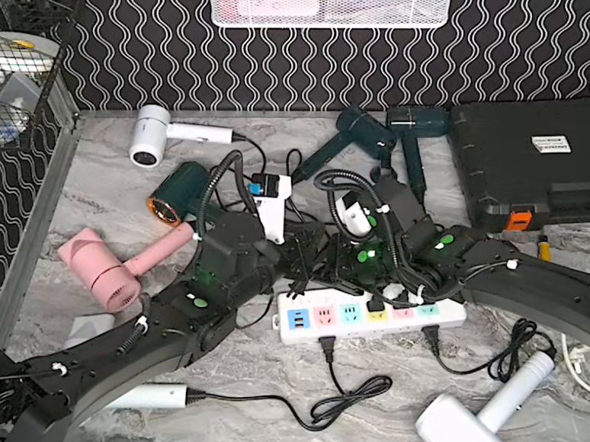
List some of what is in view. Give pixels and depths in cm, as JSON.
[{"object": "black cable front right dryer", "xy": [501, 365], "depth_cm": 87.7}, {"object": "black cable front left dryer", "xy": [376, 385], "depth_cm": 84.9}, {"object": "small white hair dryer", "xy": [154, 125], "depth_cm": 114.3}, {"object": "white hair dryer", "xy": [469, 440], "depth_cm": 78.2}, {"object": "white bottle in mesh basket", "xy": [4, 121], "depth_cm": 84.1}, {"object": "black plastic tool case", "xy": [559, 162], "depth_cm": 107.3}]
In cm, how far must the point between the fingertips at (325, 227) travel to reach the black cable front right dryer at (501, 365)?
35.2
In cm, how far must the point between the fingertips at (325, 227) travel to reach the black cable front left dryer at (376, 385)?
25.1
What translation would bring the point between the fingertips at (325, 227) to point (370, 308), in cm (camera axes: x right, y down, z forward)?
7.6, 13.8, 8.6
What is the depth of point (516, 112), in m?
1.131
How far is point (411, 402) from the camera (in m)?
0.857
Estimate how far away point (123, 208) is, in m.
1.081
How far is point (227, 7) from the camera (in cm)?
90.9
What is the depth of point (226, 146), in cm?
116.9
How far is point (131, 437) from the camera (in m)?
0.829
